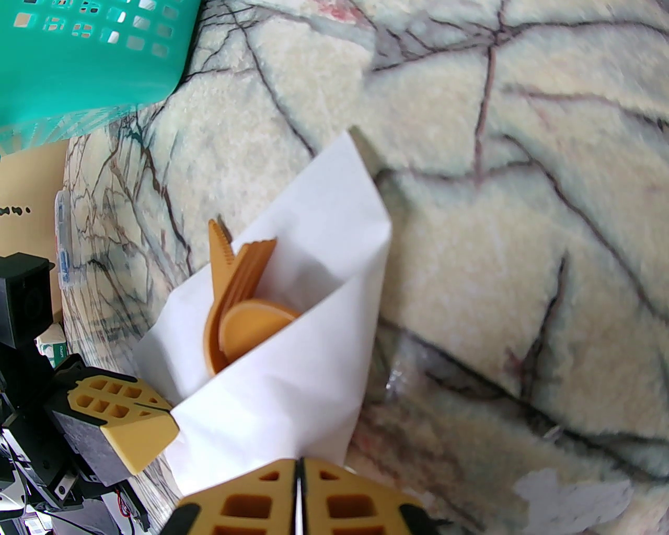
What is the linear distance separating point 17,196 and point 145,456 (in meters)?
0.508

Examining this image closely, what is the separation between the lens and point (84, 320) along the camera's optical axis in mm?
332

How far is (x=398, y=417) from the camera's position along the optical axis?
3.25 inches

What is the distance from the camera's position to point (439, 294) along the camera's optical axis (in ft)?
0.241

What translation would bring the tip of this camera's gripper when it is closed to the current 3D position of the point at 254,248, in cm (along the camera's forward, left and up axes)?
(1.0, 1.5, 5.5)

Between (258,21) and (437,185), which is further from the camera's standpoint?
(258,21)

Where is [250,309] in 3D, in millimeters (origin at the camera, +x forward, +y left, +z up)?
(88, 13, -10)

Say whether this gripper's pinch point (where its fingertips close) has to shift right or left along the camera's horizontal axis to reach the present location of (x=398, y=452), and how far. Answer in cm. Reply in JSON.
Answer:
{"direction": "right", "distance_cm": 2.4}

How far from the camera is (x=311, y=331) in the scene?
0.261ft

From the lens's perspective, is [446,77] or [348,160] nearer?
[446,77]

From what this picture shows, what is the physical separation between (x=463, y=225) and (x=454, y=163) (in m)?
0.014

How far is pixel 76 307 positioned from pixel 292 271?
1.253 ft

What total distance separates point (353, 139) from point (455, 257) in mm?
40

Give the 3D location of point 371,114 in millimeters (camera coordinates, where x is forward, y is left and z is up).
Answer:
(81, -18, 39)

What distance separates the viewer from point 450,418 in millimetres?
72

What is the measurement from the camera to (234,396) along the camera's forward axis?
9.9cm

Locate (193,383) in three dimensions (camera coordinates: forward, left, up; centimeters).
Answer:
(15.0, 5.0, -5.2)

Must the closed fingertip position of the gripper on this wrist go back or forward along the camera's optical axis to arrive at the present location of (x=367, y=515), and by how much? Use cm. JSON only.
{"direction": "back", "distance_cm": 2.6}

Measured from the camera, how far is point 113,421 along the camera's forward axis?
0.464ft

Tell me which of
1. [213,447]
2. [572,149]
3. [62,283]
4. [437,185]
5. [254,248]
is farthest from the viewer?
[62,283]

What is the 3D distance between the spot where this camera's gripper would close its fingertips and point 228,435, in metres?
0.038

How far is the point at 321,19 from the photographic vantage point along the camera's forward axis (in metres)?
0.087

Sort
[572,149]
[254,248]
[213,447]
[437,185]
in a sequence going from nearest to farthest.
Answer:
1. [572,149]
2. [437,185]
3. [254,248]
4. [213,447]

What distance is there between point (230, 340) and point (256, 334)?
0.010 metres

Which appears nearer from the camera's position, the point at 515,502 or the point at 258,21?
the point at 515,502

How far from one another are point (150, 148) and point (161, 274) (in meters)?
0.070

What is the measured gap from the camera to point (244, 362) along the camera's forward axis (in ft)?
0.302
